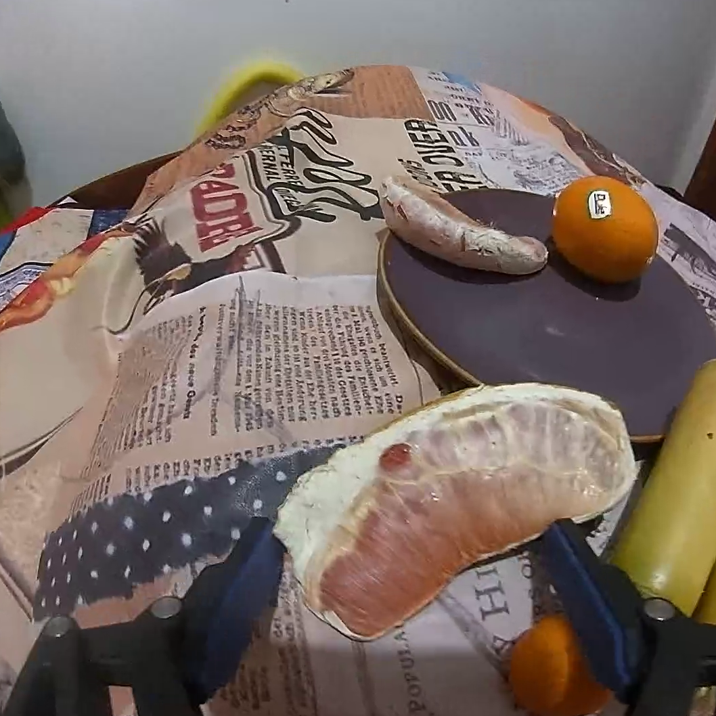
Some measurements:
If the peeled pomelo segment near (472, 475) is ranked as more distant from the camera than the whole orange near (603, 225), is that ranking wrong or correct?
wrong

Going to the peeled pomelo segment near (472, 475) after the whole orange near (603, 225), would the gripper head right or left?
left

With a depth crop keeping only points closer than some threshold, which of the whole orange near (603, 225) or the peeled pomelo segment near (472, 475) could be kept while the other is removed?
the peeled pomelo segment

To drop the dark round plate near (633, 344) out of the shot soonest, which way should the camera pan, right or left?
left

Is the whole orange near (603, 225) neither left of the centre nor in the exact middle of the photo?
yes

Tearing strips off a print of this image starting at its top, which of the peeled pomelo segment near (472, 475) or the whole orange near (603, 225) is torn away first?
the whole orange

